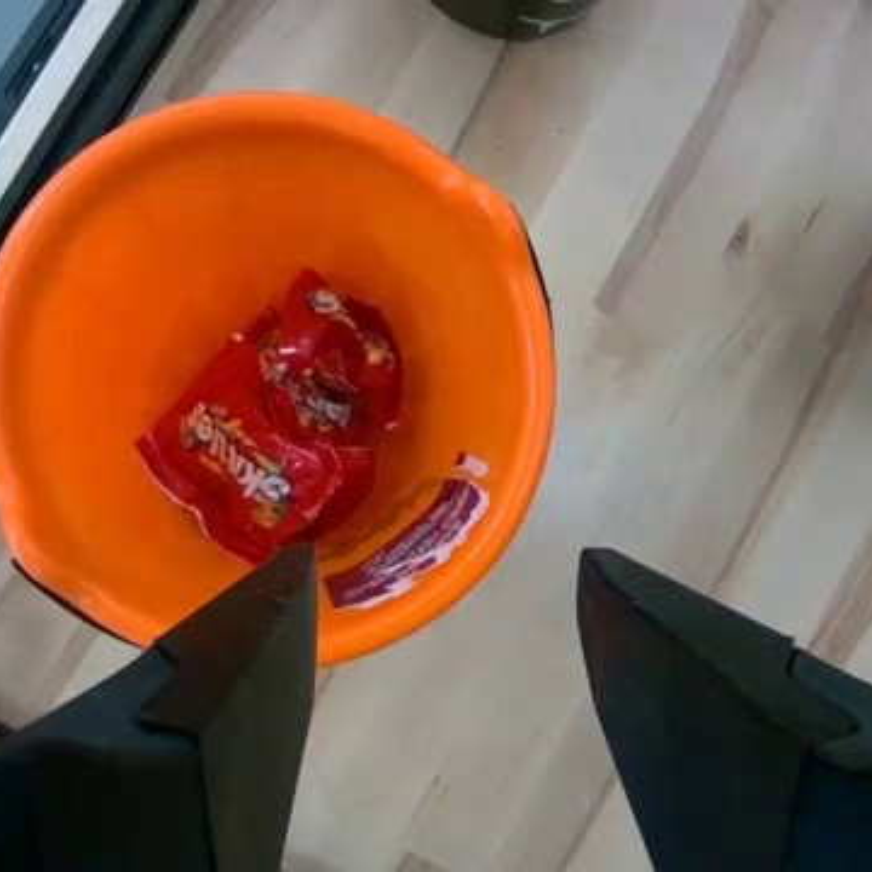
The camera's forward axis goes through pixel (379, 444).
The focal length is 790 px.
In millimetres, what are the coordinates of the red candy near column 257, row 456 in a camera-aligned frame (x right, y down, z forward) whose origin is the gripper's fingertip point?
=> [-56, -14, 188]
